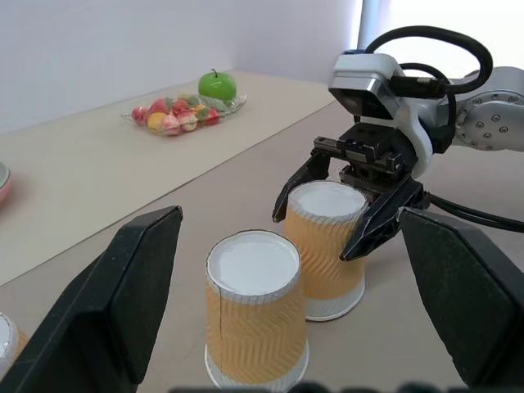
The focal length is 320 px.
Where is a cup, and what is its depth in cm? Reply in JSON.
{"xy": [257, 348], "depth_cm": 17.8}
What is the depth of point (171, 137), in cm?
54.5
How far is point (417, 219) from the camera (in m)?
0.089
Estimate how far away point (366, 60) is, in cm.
20.6
